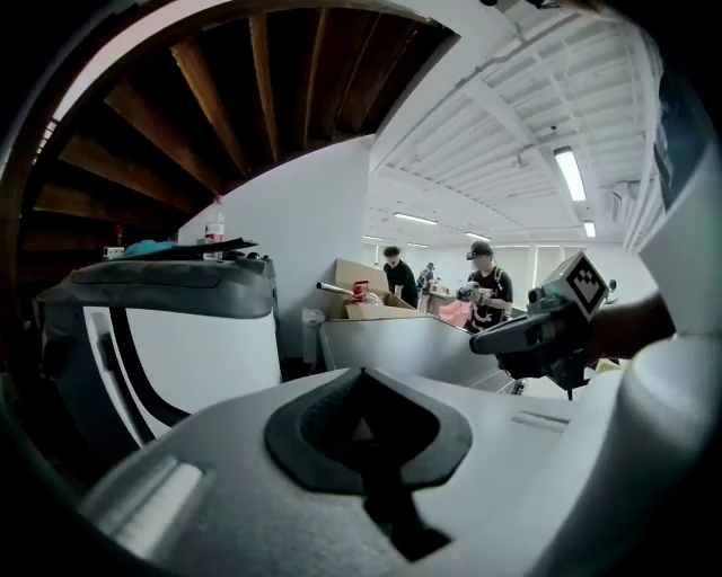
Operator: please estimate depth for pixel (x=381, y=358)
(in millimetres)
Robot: 422 mm.
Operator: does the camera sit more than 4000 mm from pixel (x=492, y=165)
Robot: No.
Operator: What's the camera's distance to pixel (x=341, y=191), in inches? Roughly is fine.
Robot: 61 in.
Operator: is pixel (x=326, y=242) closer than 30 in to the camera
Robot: No.
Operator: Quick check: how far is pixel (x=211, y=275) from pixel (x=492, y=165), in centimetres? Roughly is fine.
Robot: 303 cm.
